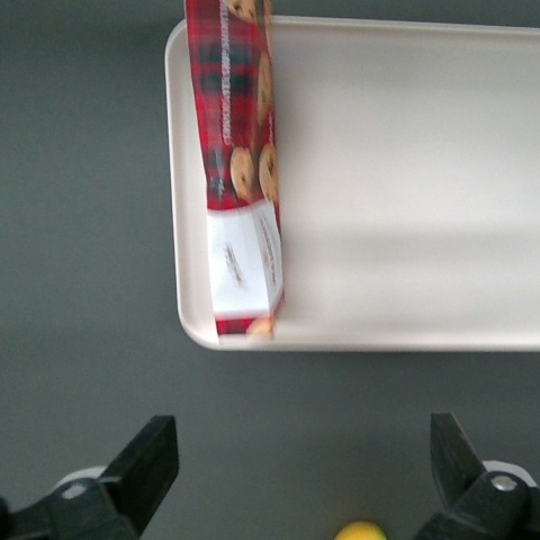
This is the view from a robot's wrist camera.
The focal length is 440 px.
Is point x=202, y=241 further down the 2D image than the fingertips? No.
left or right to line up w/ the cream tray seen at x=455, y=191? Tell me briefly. Right for the cream tray.
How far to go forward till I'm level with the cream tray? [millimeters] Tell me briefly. About 216 millimeters along the axis.
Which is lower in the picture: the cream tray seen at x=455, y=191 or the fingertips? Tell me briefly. In the picture, the fingertips appear lower than the cream tray seen at x=455, y=191.
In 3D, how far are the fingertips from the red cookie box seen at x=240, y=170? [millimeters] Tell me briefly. Estimated at 190 millimeters.
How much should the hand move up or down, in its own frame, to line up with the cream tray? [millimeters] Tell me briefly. 88 millimeters up in the wrist view.
